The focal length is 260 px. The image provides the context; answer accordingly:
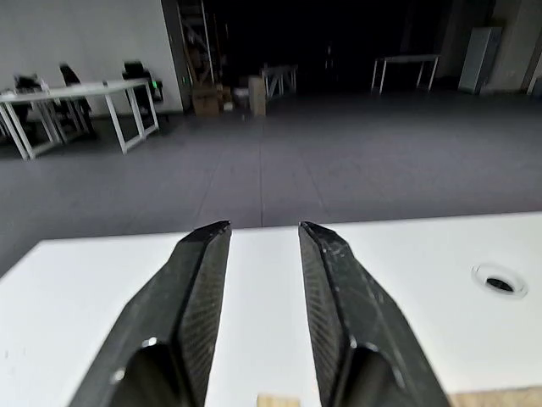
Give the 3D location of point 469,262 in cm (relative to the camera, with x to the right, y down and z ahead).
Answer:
(27.2, 6.2, 35.2)

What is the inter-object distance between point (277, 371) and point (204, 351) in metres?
0.211

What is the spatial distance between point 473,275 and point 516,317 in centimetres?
6.4

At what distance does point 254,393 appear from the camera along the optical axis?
0.228m

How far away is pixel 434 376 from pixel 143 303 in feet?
0.204

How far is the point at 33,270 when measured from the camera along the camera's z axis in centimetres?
37.4

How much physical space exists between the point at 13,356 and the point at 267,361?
0.271 meters

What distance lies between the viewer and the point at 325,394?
6.2 cm

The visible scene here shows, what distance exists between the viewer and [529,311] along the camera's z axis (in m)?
0.284

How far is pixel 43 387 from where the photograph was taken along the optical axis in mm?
240

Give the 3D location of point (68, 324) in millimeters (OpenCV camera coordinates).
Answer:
(-237, 125, 298)

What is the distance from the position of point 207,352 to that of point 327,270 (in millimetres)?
38

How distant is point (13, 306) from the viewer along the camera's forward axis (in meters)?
0.320

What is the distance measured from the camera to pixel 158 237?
43.0 cm

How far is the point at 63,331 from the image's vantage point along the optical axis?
291 mm

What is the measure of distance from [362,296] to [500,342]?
1.008 ft

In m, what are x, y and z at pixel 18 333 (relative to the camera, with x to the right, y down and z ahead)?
(-0.289, 0.133, 0.287)

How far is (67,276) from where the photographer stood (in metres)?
0.363
